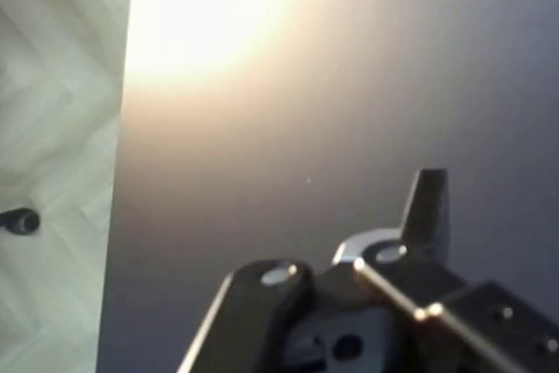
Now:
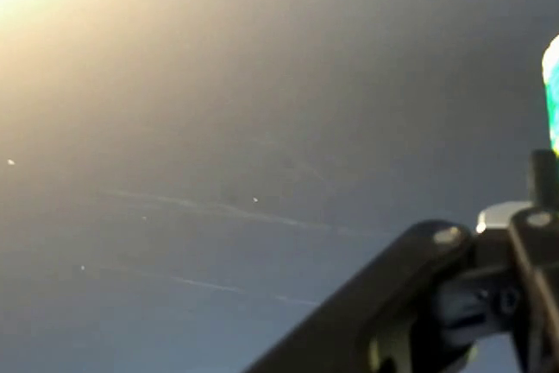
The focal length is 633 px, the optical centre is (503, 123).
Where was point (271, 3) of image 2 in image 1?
[490, 97]
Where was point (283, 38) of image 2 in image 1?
[492, 117]
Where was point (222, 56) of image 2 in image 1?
[455, 124]
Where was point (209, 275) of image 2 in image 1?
hidden
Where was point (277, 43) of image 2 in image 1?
[488, 119]
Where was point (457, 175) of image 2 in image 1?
out of view
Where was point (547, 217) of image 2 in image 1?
on the gripper
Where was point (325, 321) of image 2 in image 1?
on the gripper
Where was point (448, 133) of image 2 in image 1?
out of view
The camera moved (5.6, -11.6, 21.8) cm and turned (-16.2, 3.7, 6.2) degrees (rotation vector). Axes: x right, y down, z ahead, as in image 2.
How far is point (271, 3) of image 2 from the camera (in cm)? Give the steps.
Same point in image 1: (490, 97)
Lens distortion: small
Without the rotation = (490, 97) rotated by (16.2, -3.7, -6.2) degrees = (434, -86)
Parallax in x = 434 - 271 = 163 px
Pixels from centre = 434 - 503 = -69 px
Depth = (focal length × move right - pixels from centre × move ahead) / parallax = (633 × 5.6 - (-69) × 21.8) / 163 = (3544.8 - (-1504.2)) / 163 = 5049 / 163 = 31.0 cm
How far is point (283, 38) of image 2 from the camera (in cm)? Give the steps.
Same point in image 1: (492, 117)
Lens distortion: small
Without the rotation = (492, 117) rotated by (16.2, -3.7, -6.2) degrees = (439, -64)
Parallax in x = 439 - 283 = 156 px
Pixels from centre = 439 - 503 = -64 px
Depth = (focal length × move right - pixels from centre × move ahead) / parallax = (633 × 5.6 - (-64) × 21.8) / 156 = (3544.8 - (-1395.2)) / 156 = 4940 / 156 = 31.7 cm
